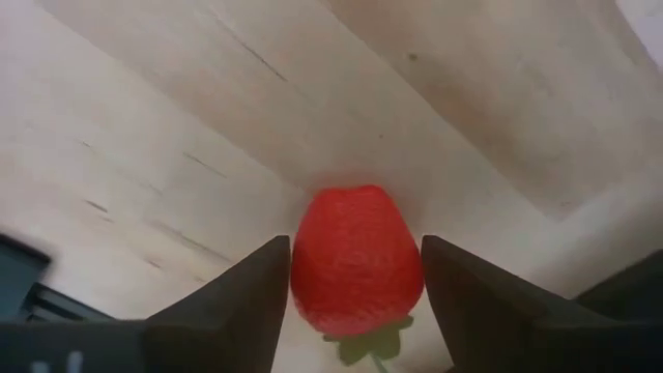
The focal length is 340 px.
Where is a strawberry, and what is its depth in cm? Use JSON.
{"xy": [357, 275], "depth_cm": 9.1}
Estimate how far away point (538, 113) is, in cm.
9.6
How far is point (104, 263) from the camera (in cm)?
13.1
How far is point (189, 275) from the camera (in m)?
0.133
